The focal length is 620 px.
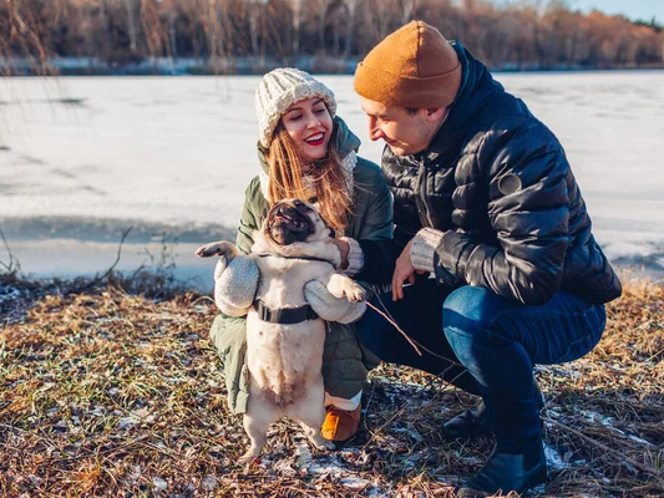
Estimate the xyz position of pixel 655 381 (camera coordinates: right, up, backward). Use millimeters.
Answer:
(1422, -582, -2720)

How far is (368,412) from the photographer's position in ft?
8.14

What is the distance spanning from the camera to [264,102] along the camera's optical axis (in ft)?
7.60

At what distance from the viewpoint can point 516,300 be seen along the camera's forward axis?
190cm

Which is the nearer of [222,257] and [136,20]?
[222,257]

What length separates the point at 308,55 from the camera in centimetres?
524

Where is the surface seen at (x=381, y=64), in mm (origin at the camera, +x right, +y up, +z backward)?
(153, 566, -1904)

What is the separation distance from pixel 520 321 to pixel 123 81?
1482 cm

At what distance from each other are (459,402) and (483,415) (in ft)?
0.84

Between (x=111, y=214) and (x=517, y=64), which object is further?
(x=517, y=64)

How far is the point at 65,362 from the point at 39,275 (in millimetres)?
1533

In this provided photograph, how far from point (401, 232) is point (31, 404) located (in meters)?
1.62

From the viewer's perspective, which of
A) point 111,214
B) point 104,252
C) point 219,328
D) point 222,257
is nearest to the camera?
point 222,257

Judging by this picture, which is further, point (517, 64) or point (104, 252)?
point (517, 64)

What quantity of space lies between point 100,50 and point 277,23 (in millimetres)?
3003

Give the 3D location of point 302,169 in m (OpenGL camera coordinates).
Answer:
(-0.11, 0.30, -2.35)

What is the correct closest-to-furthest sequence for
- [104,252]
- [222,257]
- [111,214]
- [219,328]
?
1. [222,257]
2. [219,328]
3. [104,252]
4. [111,214]

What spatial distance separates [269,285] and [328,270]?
0.20 meters

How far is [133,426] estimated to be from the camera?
239 cm

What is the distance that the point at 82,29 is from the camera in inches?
187

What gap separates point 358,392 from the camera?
2300mm

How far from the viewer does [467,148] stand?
6.20ft

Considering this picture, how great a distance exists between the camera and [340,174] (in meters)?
2.35
